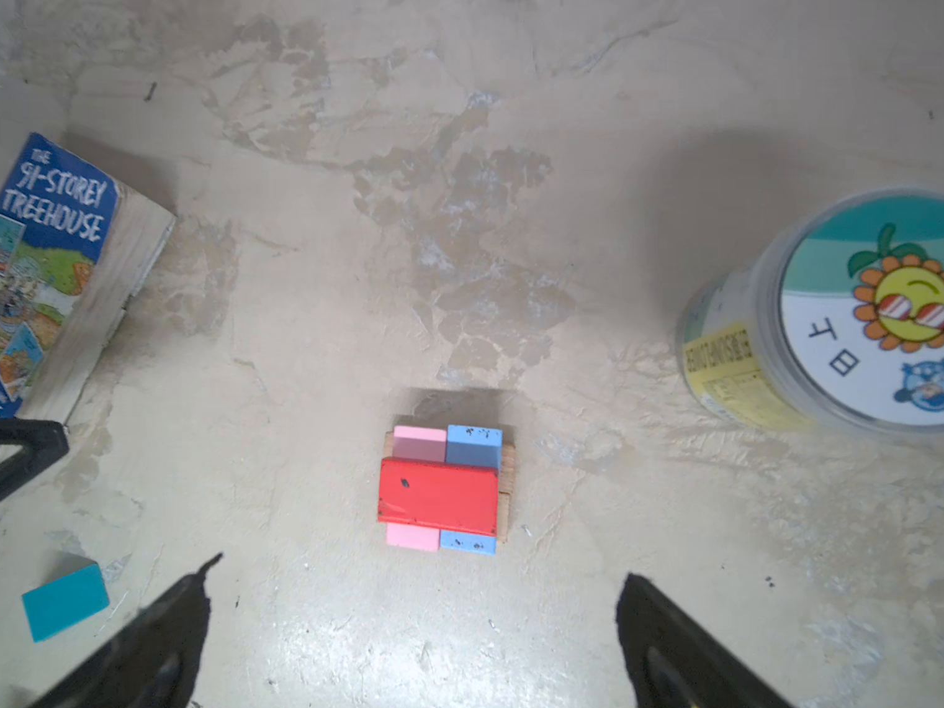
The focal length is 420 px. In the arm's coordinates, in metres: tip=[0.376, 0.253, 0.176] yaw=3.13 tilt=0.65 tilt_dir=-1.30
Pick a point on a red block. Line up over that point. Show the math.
Red block: pixel (437, 496)
Where the gripper would land: (458, 514)
Gap right in the image ~ -0.010 m
Gap up in the image ~ 0.008 m
Image right, in the arm's axes = (cos(yaw), sin(yaw)) = (cos(3.13), sin(3.13)) = (-1.000, 0.012)
Image up, in the arm's axes = (-sin(yaw), cos(yaw)) = (-0.012, -1.000)
Move = gap right * image right + gap up * image up = -0.010 * (-1.000, 0.012) + 0.008 * (-0.012, -1.000) = (0.010, -0.008) m
Goal = tip + move = (0.376, 0.253) + (0.010, -0.008) = (0.386, 0.245) m
Distance to move = sqrt(0.010**2 + (-0.008)**2) = 0.013 m
Lined up already (within 0.02 m)? 0.013 < 0.02, so yes
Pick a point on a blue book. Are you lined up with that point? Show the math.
Blue book: pixel (17, 277)
Where the gripper would land: (458, 514)
Gap right in the image ~ -0.311 m
Gap up in the image ~ 0.140 m
Image right, in the arm's axes = (cos(yaw), sin(yaw)) = (cos(3.13), sin(3.13)) = (-1.000, 0.012)
Image up, in the arm's axes = (-sin(yaw), cos(yaw)) = (-0.012, -1.000)
Move = gap right * image right + gap up * image up = -0.311 * (-1.000, 0.012) + 0.140 * (-0.012, -1.000) = (0.309, -0.144) m
Goal = tip + move = (0.376, 0.253) + (0.309, -0.144) = (0.685, 0.109) m
Distance to move = sqrt(0.309**2 + (-0.144)**2) = 0.341 m
Lined up (within 0.02 m)? 0.341 >= 0.02, so no
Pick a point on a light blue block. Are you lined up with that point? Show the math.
Light blue block: pixel (470, 541)
Where the gripper would land: (458, 514)
Gap right in the image ~ 0.004 m
Gap up in the image ~ -0.015 m
Image right, in the arm's axes = (cos(yaw), sin(yaw)) = (cos(3.13), sin(3.13)) = (-1.000, 0.012)
Image up, in the arm's axes = (-sin(yaw), cos(yaw)) = (-0.012, -1.000)
Move = gap right * image right + gap up * image up = 0.004 * (-1.000, 0.012) + (-0.015) * (-0.012, -1.000) = (-0.004, 0.015) m
Goal = tip + move = (0.376, 0.253) + (-0.004, 0.015) = (0.372, 0.268) m
Distance to move = sqrt((-0.004)**2 + 0.015**2) = 0.016 m
Lined up (within 0.02 m)? 0.016 < 0.02, so yes
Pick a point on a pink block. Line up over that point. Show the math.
Pink block: pixel (413, 537)
Where the gripper would land: (458, 514)
Gap right in the image ~ -0.026 m
Gap up in the image ~ -0.014 m
Image right, in the arm's axes = (cos(yaw), sin(yaw)) = (cos(3.13), sin(3.13)) = (-1.000, 0.012)
Image up, in the arm's axes = (-sin(yaw), cos(yaw)) = (-0.012, -1.000)
Move = gap right * image right + gap up * image up = -0.026 * (-1.000, 0.012) + (-0.014) * (-0.012, -1.000) = (0.026, 0.014) m
Goal = tip + move = (0.376, 0.253) + (0.026, 0.014) = (0.402, 0.267) m
Distance to move = sqrt(0.026**2 + 0.014**2) = 0.030 m
Lined up already (within 0.02 m)? 0.030 >= 0.02, so no
